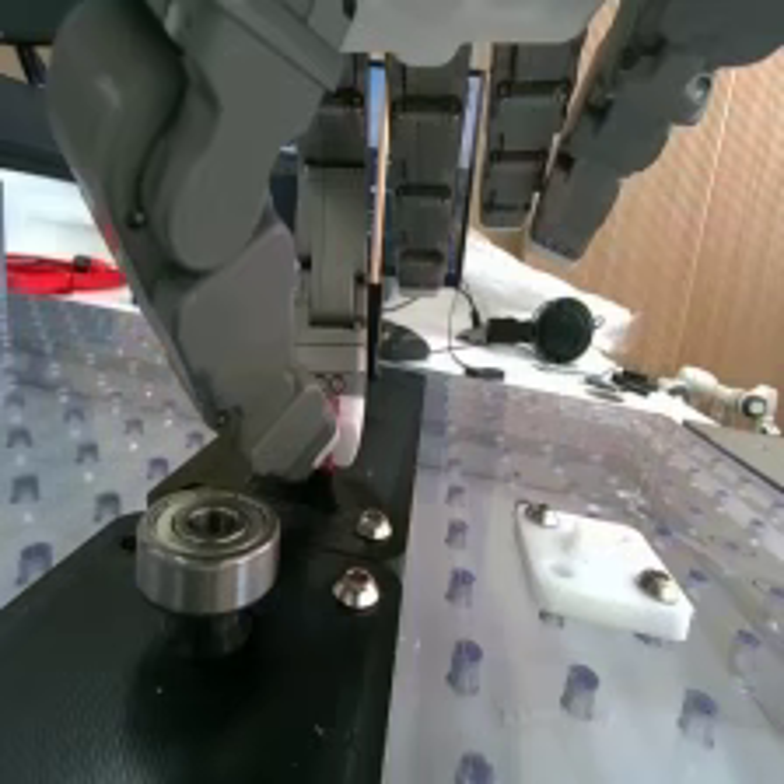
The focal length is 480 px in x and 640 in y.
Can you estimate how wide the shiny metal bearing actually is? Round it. 2 cm.
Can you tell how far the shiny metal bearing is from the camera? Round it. 8 cm.
